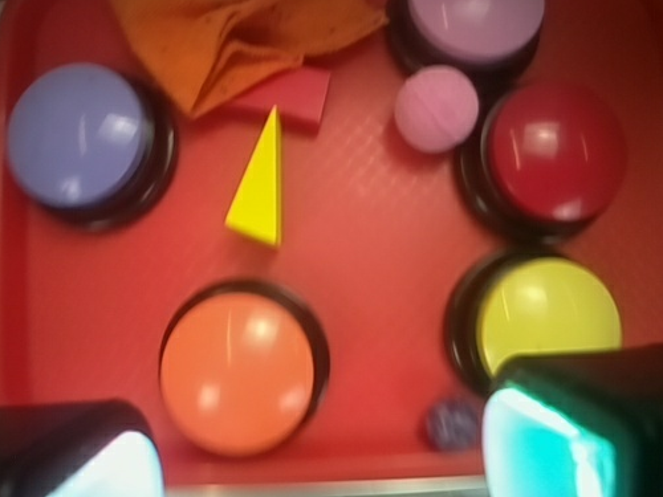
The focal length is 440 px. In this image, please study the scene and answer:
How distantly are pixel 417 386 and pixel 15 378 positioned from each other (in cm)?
21.5

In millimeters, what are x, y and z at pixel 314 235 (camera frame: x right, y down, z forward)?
(-9, -7, 236)

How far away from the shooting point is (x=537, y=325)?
0.208 m

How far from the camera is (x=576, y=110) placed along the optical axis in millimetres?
215

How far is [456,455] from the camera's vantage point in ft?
0.718

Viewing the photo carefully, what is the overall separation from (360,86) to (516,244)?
12.2 centimetres

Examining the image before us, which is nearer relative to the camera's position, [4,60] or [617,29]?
[4,60]

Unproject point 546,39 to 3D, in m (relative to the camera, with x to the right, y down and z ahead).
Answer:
(0.129, -0.126, 0.259)

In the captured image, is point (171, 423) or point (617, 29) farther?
point (617, 29)

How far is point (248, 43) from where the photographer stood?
0.230 metres

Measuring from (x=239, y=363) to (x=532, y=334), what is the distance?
0.140 metres

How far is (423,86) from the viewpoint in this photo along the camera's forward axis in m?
0.210

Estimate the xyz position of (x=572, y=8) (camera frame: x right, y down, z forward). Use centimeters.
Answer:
(14.8, -14.8, 26.2)

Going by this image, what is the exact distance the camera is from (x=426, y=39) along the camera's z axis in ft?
0.729

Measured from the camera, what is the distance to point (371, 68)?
24.7 cm

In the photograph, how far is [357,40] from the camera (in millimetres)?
249

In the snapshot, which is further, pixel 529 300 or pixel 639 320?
pixel 639 320

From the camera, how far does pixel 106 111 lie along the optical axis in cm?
20.9

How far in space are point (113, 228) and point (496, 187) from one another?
20.1cm

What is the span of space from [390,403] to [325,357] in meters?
0.045

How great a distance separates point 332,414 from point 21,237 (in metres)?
0.194
